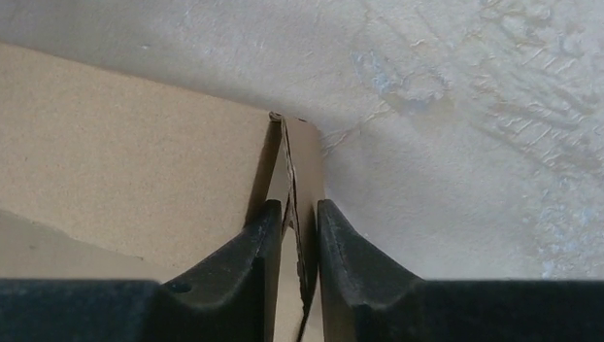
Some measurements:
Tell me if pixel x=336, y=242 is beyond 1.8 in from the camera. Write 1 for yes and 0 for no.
1

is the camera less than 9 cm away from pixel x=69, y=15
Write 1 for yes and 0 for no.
0

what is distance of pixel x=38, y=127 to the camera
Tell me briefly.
The distance from the camera to pixel x=38, y=127 is 12.0 cm.

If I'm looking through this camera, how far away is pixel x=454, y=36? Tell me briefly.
The z-distance from the camera to pixel x=454, y=36 is 19.1 cm.

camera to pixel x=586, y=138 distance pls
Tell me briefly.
Pixel x=586, y=138 has a depth from the camera of 19.4 cm.

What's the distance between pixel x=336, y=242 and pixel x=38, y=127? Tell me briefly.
Going straight from pixel x=336, y=242 to pixel x=38, y=127 covers 9.0 cm.

